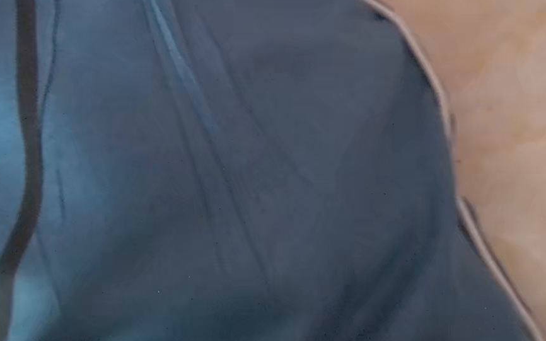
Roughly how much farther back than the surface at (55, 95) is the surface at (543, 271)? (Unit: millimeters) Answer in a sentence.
The depth of the surface at (543, 271) exceeds that of the surface at (55, 95) by 84 mm.
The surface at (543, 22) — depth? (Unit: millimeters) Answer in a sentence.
Relative to the camera, the surface at (543, 22) sits at a depth of 212 mm.
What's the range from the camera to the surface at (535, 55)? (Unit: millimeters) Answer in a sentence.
The depth of the surface at (535, 55) is 210 mm.
